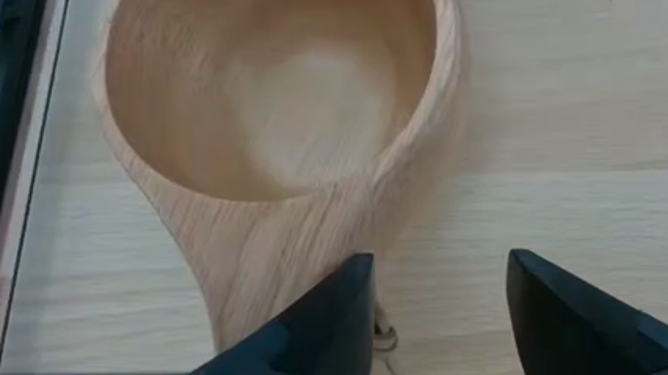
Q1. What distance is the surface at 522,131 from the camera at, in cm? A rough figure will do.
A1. The surface at 522,131 sits about 17 cm away.

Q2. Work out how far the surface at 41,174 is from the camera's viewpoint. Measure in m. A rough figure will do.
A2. Around 0.19 m.

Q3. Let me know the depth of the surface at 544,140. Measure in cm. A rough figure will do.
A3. It's about 16 cm away.

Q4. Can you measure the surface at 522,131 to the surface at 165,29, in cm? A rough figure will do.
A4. About 12 cm.

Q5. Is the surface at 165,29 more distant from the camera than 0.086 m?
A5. yes

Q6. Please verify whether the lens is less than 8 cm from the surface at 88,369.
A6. no

